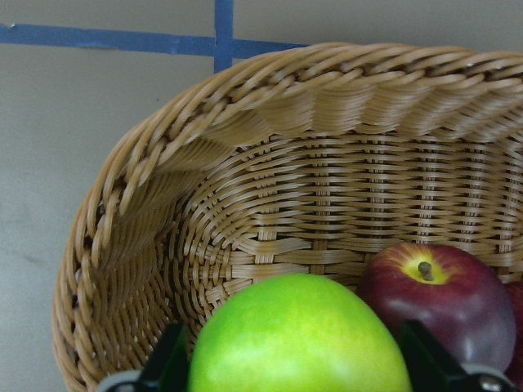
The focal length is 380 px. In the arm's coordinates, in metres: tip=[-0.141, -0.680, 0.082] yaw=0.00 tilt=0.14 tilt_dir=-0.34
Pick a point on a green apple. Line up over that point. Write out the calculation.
Green apple: at (297, 332)
Where the gripper would land: (268, 275)
Error right in the image: about -0.004 m
Error up in the image: about 0.016 m (measured parallel to the ground, though from here the point appears below the landing spot)
Image right, in the arm's axes = (cos(yaw), sin(yaw)) = (cos(0.00), sin(0.00)) = (1.000, 0.000)
Image up, in the arm's axes = (-sin(yaw), cos(yaw)) = (0.000, 1.000)
Move = error right * image right + error up * image up = -0.004 * (1.000, 0.000) + 0.016 * (0.000, 1.000) = (-0.004, 0.016) m
Target = tip + move = (-0.141, -0.680) + (-0.004, 0.016) = (-0.145, -0.664) m
Length of the move = sqrt((-0.004)^2 + 0.016^2) = 0.016 m
Lined up before the move (within 0.02 m)? 0.016 < 0.02, so yes
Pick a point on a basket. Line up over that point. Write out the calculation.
Basket: at (315, 157)
Where the gripper would land: (268, 275)
Error right in the image: about 0.028 m
Error up in the image: about 0.069 m
Image right, in the arm's axes = (cos(yaw), sin(yaw)) = (cos(0.00), sin(0.00)) = (1.000, 0.000)
Image up, in the arm's axes = (-sin(yaw), cos(yaw)) = (0.000, 1.000)
Move = error right * image right + error up * image up = 0.028 * (1.000, 0.000) + 0.069 * (0.000, 1.000) = (0.028, 0.069) m
Target = tip + move = (-0.141, -0.680) + (0.028, 0.069) = (-0.113, -0.611) m
Length of the move = sqrt(0.028^2 + 0.069^2) = 0.074 m
Lined up before the move (within 0.02 m)? 0.074 >= 0.02, so no
